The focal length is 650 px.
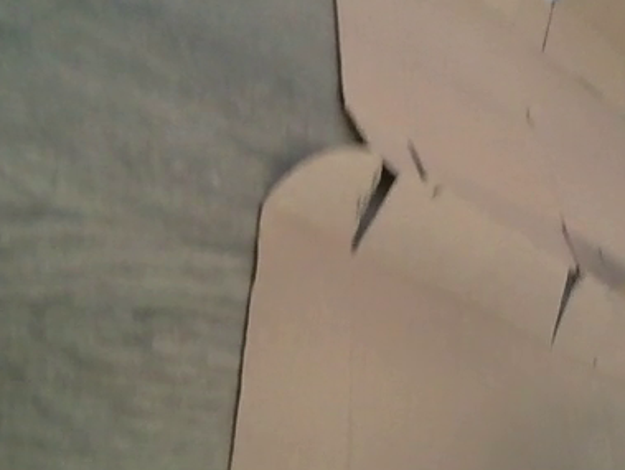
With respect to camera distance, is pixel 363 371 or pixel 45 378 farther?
pixel 363 371

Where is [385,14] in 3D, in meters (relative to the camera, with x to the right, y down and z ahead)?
(0.057, -0.171, 0.510)

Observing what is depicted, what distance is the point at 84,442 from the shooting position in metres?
0.23

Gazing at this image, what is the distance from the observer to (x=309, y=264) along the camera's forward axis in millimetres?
338

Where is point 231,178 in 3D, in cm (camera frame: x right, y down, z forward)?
(-4.0, -2.8, 33.3)

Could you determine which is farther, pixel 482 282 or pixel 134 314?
pixel 482 282

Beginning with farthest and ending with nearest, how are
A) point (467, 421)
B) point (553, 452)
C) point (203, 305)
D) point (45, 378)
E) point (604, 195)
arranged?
point (604, 195) > point (553, 452) > point (467, 421) > point (203, 305) > point (45, 378)

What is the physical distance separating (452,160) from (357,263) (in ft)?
0.50

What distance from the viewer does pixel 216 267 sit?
30.1cm

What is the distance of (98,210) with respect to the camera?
278 mm

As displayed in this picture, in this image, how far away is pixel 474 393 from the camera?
1.222ft

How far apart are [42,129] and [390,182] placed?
213 mm

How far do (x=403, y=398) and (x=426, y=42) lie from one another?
31.7 cm

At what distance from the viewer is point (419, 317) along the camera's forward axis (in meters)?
0.37

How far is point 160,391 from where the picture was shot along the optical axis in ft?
0.84

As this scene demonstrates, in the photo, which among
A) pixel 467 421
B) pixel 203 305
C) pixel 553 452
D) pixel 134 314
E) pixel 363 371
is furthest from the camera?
pixel 553 452

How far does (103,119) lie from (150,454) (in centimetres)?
15.1

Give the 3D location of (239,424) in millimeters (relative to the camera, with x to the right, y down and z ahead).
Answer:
(-30, 80, 270)

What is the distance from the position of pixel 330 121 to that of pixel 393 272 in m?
0.10

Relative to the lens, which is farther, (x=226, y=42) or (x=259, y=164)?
(x=226, y=42)

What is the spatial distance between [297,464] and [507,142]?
0.36 metres

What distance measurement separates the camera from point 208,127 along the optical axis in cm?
34.0

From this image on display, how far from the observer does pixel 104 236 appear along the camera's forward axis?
0.898 ft
